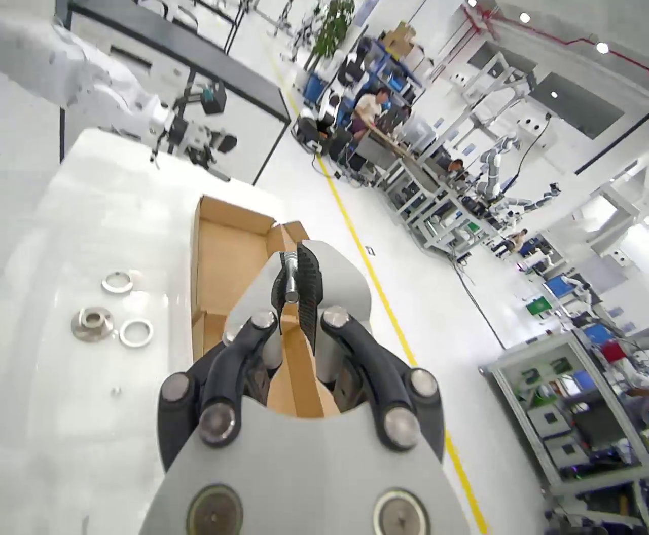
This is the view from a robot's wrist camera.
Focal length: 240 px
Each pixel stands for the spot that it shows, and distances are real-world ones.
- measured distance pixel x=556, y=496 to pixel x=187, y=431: 3.5 metres
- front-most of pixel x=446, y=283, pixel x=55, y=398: pixel x=55, y=398
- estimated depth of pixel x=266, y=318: 0.1 metres
